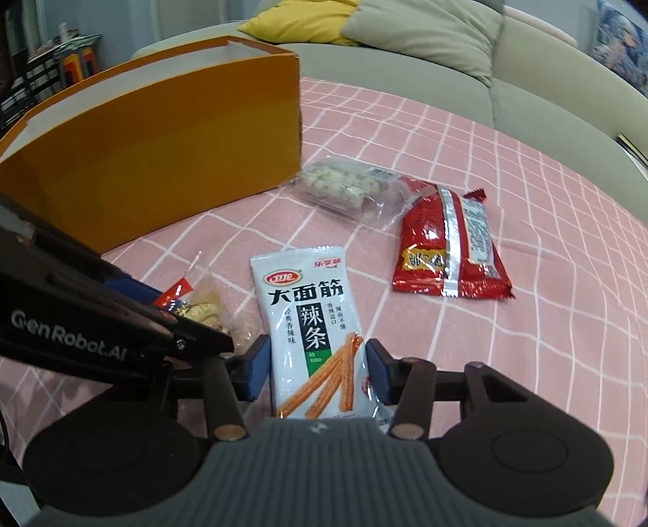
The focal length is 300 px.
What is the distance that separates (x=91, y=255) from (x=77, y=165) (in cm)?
8.2

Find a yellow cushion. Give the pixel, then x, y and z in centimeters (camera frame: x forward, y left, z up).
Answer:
(299, 18), at (68.3, 6.5, 79.2)

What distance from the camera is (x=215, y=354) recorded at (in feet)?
0.382

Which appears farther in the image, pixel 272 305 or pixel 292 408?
pixel 272 305

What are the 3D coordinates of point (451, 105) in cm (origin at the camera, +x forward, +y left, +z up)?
(44.4, -23.4, 30.2)

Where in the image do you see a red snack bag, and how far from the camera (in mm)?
(447, 247), 189 mm

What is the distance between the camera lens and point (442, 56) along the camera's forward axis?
0.603 metres

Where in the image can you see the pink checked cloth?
[567,283]

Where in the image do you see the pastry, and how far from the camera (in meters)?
(199,310), 0.136 meters

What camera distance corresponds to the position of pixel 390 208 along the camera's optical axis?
206 mm

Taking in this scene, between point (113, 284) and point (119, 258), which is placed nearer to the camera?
point (113, 284)

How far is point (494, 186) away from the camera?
0.898ft

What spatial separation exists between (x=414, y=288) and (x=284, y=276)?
3.26 inches

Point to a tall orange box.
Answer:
(161, 161)

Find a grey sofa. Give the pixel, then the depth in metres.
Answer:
(526,81), 0.683 metres

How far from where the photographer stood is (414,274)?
0.619ft

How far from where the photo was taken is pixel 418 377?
83 mm

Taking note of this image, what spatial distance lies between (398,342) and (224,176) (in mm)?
172

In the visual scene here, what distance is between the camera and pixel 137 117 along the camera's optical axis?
148 mm

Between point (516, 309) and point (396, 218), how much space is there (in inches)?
4.38

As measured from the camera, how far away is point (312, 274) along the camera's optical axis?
166mm

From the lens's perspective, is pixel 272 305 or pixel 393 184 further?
pixel 393 184

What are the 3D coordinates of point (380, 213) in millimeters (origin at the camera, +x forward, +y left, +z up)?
(214, -43, 44)
